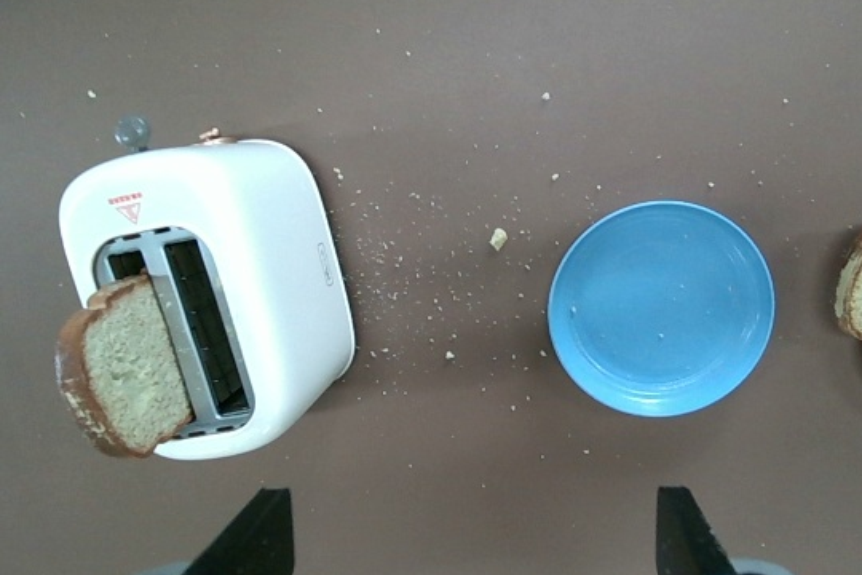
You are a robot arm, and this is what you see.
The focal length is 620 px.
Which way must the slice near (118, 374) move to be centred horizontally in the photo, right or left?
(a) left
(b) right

b

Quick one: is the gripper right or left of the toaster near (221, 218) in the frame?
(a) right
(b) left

a

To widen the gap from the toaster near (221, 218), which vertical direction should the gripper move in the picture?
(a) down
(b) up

a

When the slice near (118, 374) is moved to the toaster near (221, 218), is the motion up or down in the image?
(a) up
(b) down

a

